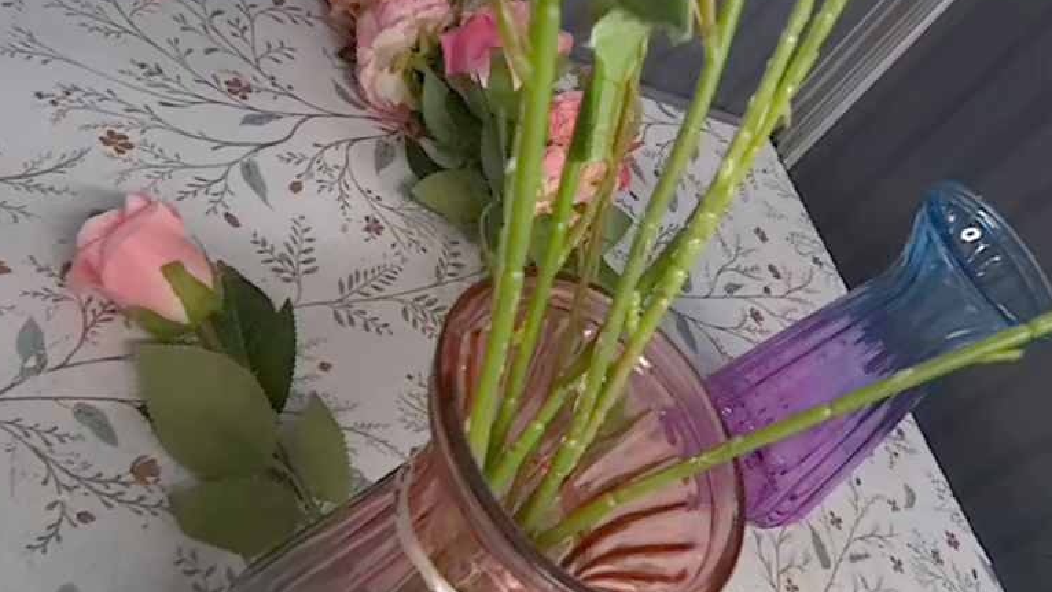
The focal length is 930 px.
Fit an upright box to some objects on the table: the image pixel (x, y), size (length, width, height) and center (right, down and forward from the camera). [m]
pink rose: [122, 254]; [0.048, 0.034, 0.048]; [-0.171, -0.006, 0.422] m

